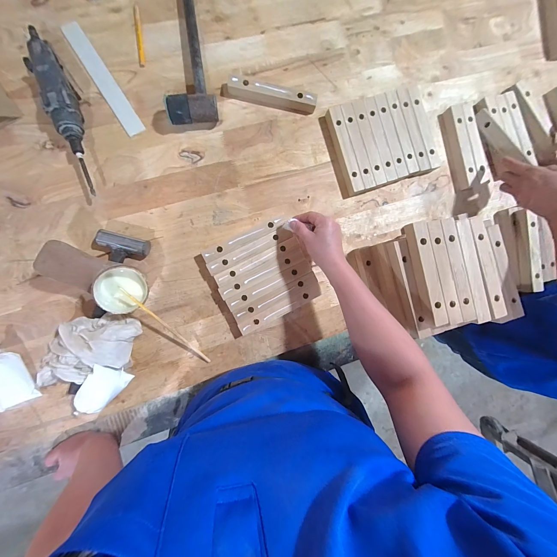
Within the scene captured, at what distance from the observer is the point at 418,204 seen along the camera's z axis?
54.3cm

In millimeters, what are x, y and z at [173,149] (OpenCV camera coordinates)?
(-209, -255, 491)

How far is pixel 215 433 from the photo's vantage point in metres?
0.23

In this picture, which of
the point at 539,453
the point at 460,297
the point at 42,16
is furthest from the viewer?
the point at 539,453

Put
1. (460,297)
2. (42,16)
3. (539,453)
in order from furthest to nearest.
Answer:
(539,453)
(42,16)
(460,297)

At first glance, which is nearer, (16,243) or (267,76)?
(16,243)

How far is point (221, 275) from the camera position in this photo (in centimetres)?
47.2

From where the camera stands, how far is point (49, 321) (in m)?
0.45

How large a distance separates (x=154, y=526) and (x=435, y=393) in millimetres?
305

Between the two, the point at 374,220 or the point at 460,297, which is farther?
the point at 374,220

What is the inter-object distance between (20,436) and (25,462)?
0.06 m

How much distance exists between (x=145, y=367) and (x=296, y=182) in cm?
47.3

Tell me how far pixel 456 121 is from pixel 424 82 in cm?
11.4

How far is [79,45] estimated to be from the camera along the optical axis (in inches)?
18.54

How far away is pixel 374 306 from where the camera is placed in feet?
1.24

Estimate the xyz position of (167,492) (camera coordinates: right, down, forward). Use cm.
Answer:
(-7.9, 15.3, 17.7)

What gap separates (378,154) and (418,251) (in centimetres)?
23.3

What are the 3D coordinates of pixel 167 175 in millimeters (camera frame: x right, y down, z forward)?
(-219, -203, 488)

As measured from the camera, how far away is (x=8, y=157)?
0.45 meters

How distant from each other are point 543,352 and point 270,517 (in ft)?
1.91

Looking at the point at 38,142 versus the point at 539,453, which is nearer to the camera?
the point at 38,142

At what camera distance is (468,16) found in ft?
1.83

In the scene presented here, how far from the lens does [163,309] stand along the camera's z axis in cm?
48.1
